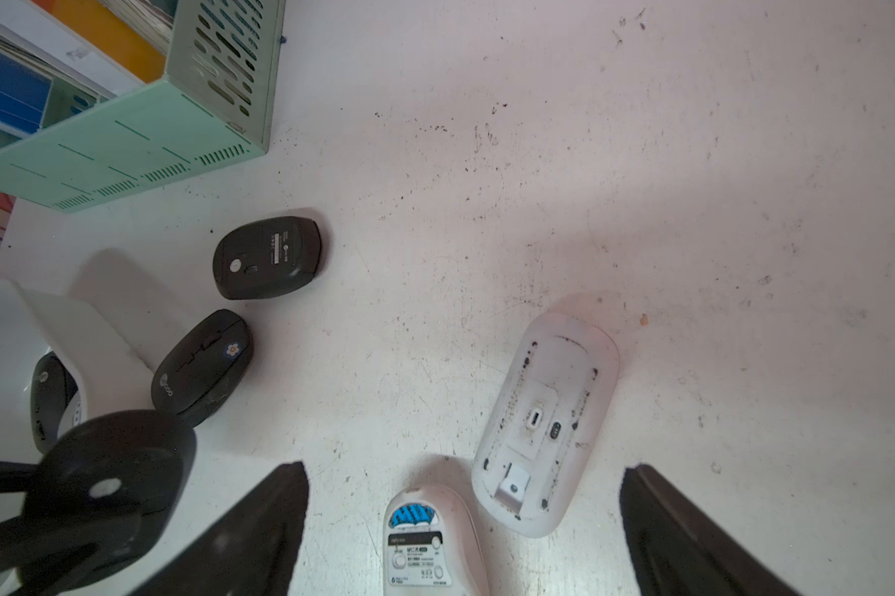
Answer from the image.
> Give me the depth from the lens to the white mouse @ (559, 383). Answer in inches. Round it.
7 in
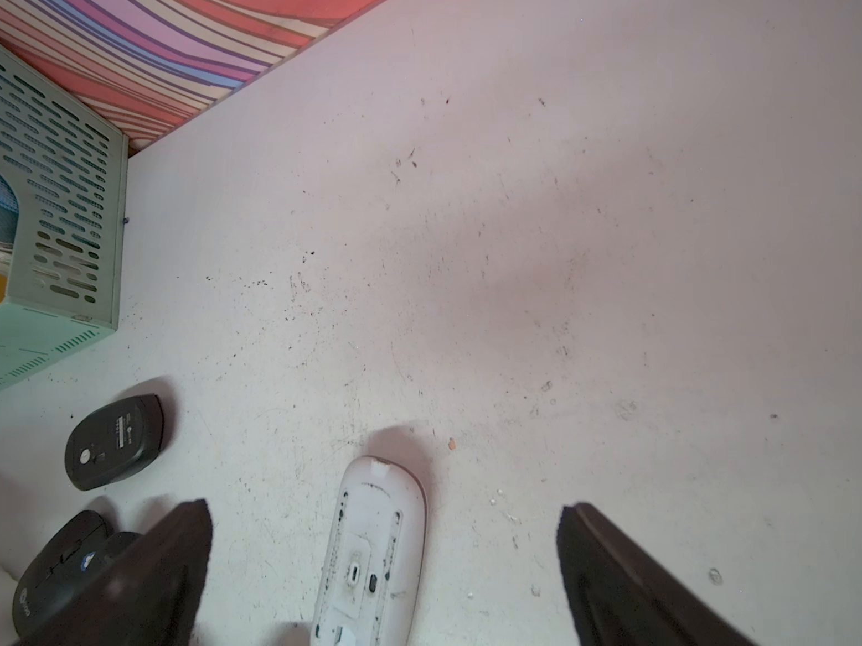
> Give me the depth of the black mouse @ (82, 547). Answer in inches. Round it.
12 in
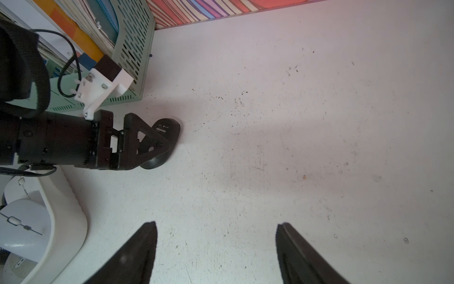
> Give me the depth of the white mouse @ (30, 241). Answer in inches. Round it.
9 in
